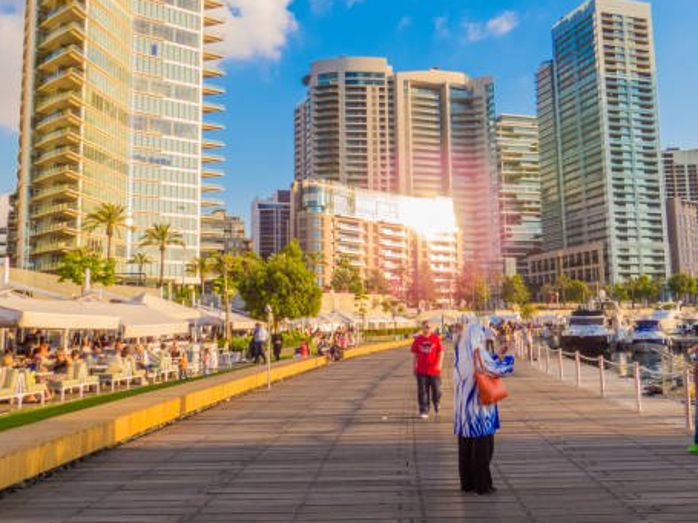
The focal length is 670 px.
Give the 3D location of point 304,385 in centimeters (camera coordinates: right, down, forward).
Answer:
(-126, 357, 1952)

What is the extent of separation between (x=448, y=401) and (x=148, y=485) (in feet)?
29.5

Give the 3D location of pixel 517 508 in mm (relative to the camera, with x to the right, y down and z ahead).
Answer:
(1493, 2179, 5942)

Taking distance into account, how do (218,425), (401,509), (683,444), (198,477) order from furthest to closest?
1. (218,425)
2. (683,444)
3. (198,477)
4. (401,509)

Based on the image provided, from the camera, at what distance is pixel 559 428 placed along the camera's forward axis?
10653 mm

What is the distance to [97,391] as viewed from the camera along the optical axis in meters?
17.7

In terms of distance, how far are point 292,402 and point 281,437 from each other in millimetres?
4924

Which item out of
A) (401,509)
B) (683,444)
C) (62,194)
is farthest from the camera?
(62,194)

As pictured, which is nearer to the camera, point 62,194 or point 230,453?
point 230,453

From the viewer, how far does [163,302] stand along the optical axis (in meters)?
24.3

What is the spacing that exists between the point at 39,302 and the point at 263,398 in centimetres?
552

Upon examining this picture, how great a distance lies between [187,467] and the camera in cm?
823

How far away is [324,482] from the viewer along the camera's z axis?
7.18m

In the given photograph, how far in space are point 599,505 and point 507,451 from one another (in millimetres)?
2806

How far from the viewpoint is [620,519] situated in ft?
18.1

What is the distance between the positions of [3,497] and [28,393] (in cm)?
763

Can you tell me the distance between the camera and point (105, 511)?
624 cm

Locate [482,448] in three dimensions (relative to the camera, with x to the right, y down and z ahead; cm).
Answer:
(127, 177, 637)

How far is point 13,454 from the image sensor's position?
22.5ft

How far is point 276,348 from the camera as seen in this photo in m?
30.9

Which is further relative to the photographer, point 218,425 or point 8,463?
point 218,425

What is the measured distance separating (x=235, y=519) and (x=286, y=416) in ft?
23.1

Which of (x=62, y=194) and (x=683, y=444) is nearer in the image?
(x=683, y=444)
